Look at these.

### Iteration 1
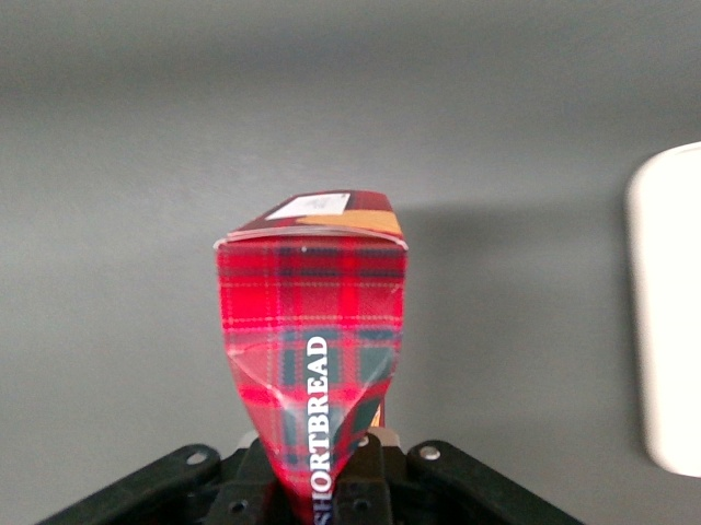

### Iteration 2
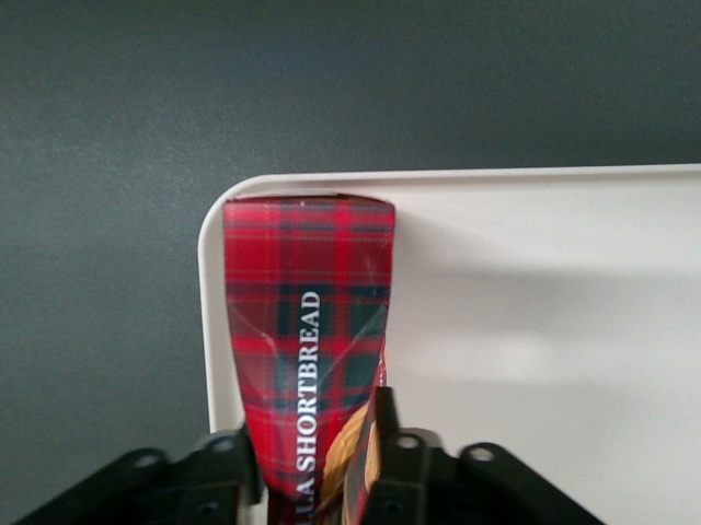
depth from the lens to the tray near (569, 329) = 0.21 meters.
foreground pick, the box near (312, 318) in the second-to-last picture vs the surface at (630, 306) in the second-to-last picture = The box near (312, 318) in the second-to-last picture.
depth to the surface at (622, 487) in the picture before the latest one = 0.36 meters.
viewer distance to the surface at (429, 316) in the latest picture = 0.21 meters.
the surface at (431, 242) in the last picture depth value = 0.20 meters.
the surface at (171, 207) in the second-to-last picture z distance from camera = 0.33 meters.
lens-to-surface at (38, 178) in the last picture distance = 0.20 meters.
